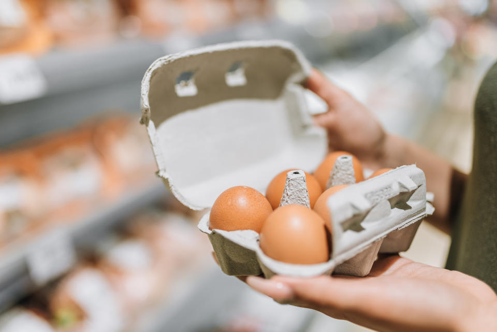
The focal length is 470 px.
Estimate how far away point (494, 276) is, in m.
0.361
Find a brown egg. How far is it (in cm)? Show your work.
Location: (295, 236)
Edges: (262, 226), (329, 247)
Size in pixels = sqrt((329 - 262)^2 + (247 - 226)^2) = 70 px
Actual size: about 4.5 cm
Distance from the camera = focal length * actual size / size in pixels = 470 * 4.5 / 70 = 30.2 cm
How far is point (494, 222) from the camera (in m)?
0.367
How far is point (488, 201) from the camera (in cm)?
37.5
